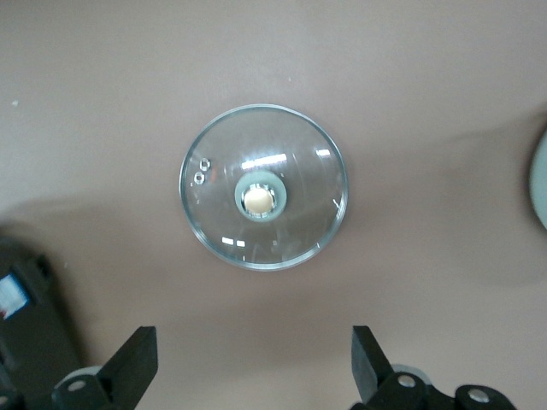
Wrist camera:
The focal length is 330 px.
- the lid located at (x=265, y=178) vertical offset from gripper line, end-effector frame: up 0.08 m
- fingertip approach distance the lid located at (x=265, y=178): 0.28 m
